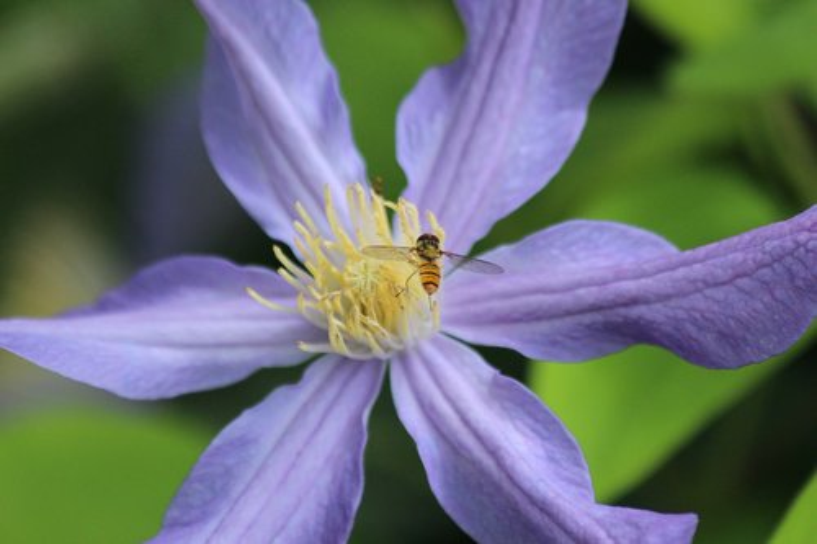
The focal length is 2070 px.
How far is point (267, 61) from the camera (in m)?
0.26
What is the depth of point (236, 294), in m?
0.26
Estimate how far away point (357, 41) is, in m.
0.34
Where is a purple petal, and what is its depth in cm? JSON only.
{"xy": [507, 458], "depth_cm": 23.6}
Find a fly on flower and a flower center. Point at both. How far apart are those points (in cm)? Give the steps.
Fly on flower: at (428, 260), depth ~ 24.9 cm
Flower center: at (360, 278), depth ~ 25.9 cm
Gap across the image ~ 0.9 cm
Depth gap = 25.9 - 24.9 = 1.0 cm
Distance = sqrt(gap across the image**2 + depth gap**2) = sqrt(0.9**2 + 1.0**2) = 1.3 cm
